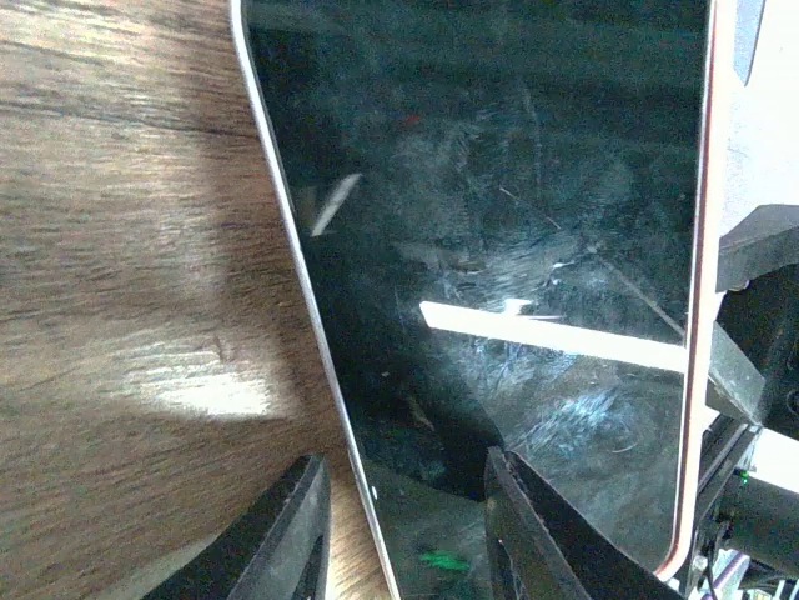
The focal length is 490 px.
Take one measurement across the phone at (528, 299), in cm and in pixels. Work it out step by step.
Actual span ≈ 7.6 cm
Edge pixels: (306, 299), (712, 299)
Span in pixels = 712 - 306 = 406 px
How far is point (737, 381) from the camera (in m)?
0.131
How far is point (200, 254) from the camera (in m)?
0.075
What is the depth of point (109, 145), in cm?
6.4
